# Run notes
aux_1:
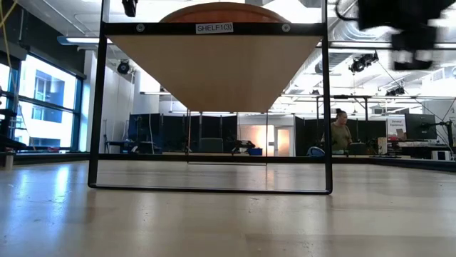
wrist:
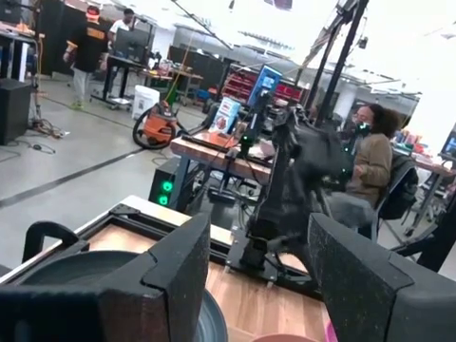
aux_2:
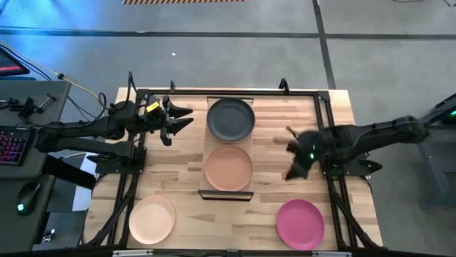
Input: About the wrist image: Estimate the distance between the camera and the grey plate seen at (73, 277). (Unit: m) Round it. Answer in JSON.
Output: {"result_m": 0.3}
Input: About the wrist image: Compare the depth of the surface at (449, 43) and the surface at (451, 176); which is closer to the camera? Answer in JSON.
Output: {"result": "surface at (451, 176)"}
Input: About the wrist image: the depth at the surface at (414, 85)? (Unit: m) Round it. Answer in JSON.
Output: {"result_m": 4.7}
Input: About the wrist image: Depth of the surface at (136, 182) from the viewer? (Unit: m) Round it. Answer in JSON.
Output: {"result_m": 3.5}
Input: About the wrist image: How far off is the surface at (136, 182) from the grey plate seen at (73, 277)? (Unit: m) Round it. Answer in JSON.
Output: {"result_m": 3.3}
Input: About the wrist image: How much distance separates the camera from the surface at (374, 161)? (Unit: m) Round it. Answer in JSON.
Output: {"result_m": 2.0}
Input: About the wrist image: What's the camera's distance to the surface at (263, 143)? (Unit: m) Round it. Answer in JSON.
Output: {"result_m": 2.2}
